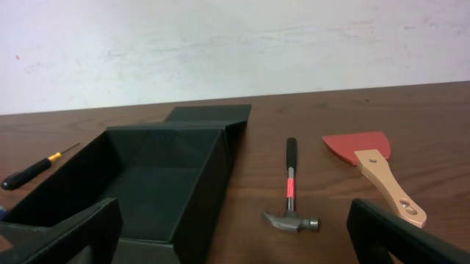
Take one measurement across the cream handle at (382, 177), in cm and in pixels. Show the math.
True span ≈ 12.5 cm
Edges: (361, 150), (422, 226)
Span in pixels = √((422 − 361)² + (226 − 150)²) = 97 px
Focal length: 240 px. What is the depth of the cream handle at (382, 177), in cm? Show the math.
Depth = focal length × true span / span in pixels = 240 × 12.5 / 97 = 30.9 cm
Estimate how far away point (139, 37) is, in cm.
57.1
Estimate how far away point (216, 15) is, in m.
0.523
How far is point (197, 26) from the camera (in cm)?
54.1
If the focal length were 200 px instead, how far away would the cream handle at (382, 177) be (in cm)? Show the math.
Depth = focal length × true span / span in pixels = 200 × 12.5 / 97 = 25.8 cm
